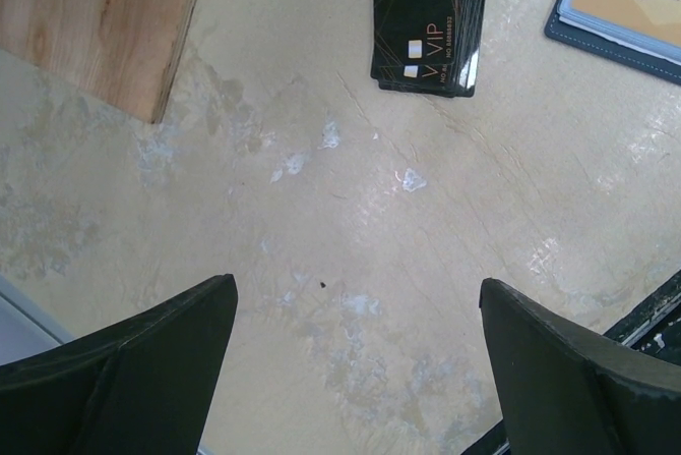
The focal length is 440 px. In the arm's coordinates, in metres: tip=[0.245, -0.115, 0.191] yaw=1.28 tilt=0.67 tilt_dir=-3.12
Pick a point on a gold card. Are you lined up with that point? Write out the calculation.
Gold card: pixel (673, 2)
Going straight down, the gripper lands at: (424, 198)
Error right in the picture ≈ 0.143 m
Error up in the picture ≈ 0.124 m
Picture right, in the arm's axes = (cos(yaw), sin(yaw)) = (cos(1.28), sin(1.28)) = (0.287, 0.958)
Picture up, in the arm's axes = (-sin(yaw), cos(yaw)) = (-0.958, 0.287)
Move = error right × picture right + error up × picture up = 0.143 × (0.287, 0.958) + 0.124 × (-0.958, 0.287) = (-0.078, 0.173) m
Goal = tip + move = (0.245, -0.115) + (-0.078, 0.173) = (0.167, 0.058) m
Distance to move = √((-0.078)² + 0.173²) = 0.190 m
Lined up (within 0.02 m)? 0.190 ≥ 0.02, so no
